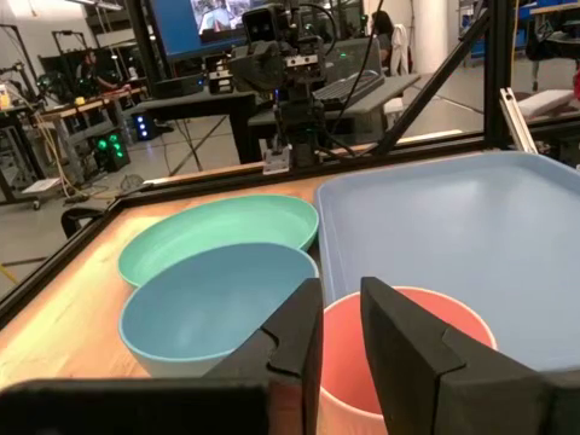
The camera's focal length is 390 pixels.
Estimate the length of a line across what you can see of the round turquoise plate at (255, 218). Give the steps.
Real size: about 26.3 cm
Edges: (119, 256), (316, 213)
Apparent size = sqrt((316 - 119)^2 + (256 - 213)^2) = 202 px
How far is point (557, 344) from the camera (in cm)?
28.7
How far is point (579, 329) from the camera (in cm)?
29.7
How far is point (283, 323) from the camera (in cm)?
7.8
